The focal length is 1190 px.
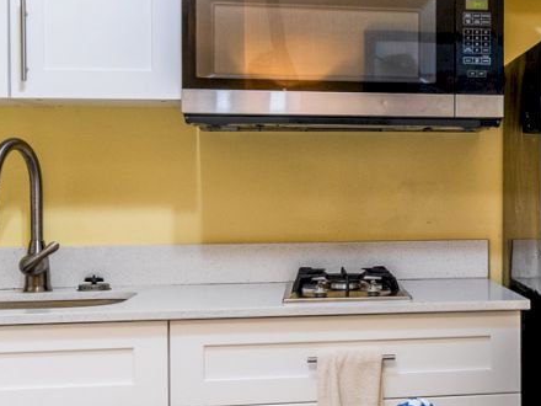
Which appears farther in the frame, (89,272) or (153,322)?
(89,272)

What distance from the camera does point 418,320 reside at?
2527mm

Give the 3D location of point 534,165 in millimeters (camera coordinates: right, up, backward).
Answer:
(582, 83, -2583)

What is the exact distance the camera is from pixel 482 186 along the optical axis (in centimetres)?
309

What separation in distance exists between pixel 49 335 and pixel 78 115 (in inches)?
29.0

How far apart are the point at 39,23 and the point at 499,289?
116 cm

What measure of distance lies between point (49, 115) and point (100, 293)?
462mm

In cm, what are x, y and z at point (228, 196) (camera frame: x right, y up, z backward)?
(-9, 2, -310)

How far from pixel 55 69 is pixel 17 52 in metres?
0.08

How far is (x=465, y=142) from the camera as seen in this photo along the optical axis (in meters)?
3.09

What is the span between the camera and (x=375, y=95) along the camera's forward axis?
2601 millimetres

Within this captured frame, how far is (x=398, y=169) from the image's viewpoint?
3089mm

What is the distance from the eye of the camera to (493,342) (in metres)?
2.53

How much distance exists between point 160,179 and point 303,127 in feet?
1.56

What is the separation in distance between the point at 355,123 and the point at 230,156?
0.51 meters

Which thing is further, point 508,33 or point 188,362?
point 508,33

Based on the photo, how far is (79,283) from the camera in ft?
10.2

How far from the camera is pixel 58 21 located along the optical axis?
2737 millimetres

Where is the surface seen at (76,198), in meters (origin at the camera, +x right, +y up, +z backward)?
(-0.45, 0.01, -3.11)

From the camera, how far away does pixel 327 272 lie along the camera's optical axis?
3.00 meters
